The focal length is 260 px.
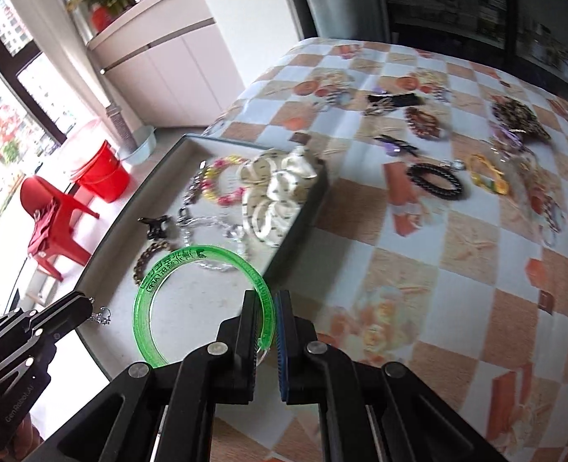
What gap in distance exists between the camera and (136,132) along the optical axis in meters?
1.471

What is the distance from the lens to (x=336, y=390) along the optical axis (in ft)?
0.196

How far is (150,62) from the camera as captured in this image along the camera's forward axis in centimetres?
96.7

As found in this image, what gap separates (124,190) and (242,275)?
150.3 cm

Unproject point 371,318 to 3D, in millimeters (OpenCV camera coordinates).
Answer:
(73, 72, 194)

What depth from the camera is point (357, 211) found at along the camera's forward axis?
0.816ft

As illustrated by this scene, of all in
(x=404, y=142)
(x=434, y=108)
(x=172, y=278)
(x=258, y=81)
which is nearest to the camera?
(x=172, y=278)

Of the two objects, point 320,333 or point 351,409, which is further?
point 320,333

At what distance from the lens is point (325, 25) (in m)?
0.484

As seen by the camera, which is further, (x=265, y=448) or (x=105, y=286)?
(x=105, y=286)

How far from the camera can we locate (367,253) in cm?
22.4

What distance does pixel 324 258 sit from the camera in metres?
0.232

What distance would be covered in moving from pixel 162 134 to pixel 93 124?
50.9 cm

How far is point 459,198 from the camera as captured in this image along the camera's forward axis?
22.4cm

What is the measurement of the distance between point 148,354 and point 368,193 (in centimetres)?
24.1

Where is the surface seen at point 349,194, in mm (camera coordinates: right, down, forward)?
(69, -38, 261)

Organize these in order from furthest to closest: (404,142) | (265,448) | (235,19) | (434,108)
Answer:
(235,19) → (434,108) → (404,142) → (265,448)

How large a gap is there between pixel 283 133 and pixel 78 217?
1786 mm

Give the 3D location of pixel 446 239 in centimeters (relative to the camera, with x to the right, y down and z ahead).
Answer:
(15.5, 0.7, 20.9)

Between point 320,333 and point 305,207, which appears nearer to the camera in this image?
point 320,333

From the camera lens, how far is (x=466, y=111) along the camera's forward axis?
28.5cm

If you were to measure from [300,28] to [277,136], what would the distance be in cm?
47.2
